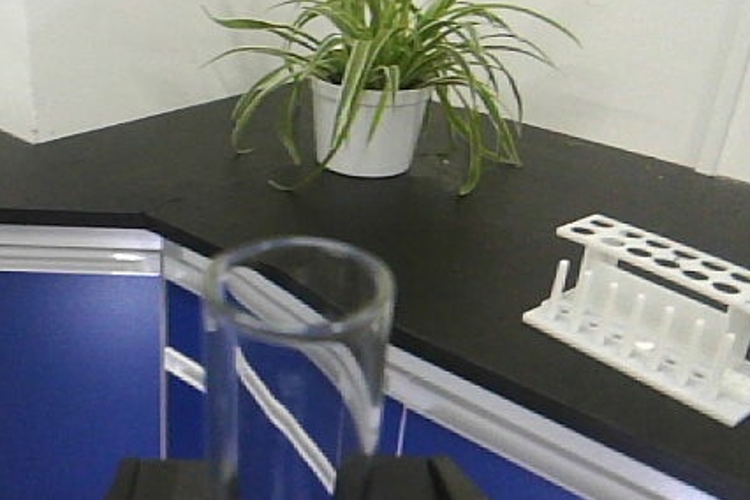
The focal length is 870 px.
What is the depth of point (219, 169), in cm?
121.9
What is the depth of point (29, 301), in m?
1.159
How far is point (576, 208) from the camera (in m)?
1.164
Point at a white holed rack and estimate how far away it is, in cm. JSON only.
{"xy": [638, 312], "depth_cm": 83.4}
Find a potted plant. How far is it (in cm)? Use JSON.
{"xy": [382, 43], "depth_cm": 108.6}
